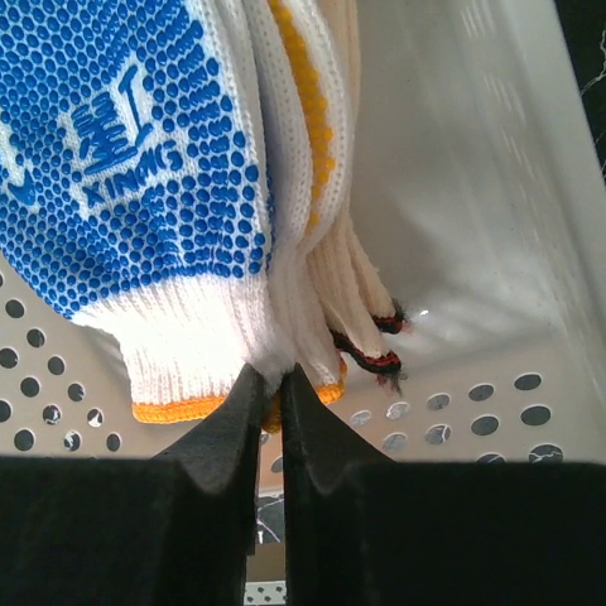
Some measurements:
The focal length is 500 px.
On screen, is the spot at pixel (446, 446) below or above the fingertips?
Below.
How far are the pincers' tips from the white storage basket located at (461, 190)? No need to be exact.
8 centimeters.
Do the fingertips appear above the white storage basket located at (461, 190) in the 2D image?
No.
